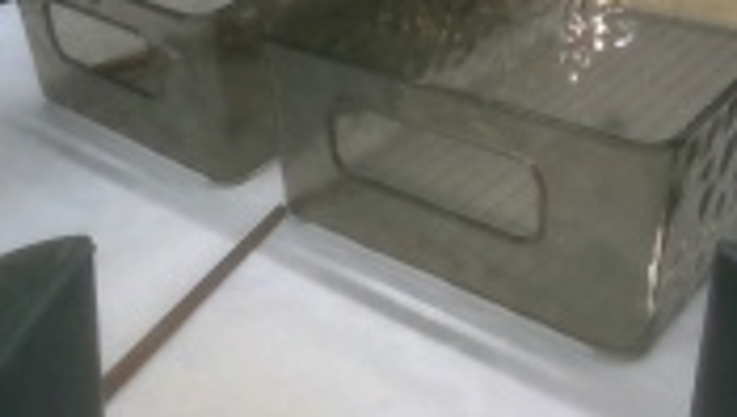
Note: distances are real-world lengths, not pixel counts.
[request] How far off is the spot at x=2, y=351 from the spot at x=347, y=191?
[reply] 25.7 cm
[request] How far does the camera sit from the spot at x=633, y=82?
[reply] 43.5 cm
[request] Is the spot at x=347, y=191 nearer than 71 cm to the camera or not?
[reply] yes
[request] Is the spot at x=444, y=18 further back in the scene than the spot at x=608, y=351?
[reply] yes
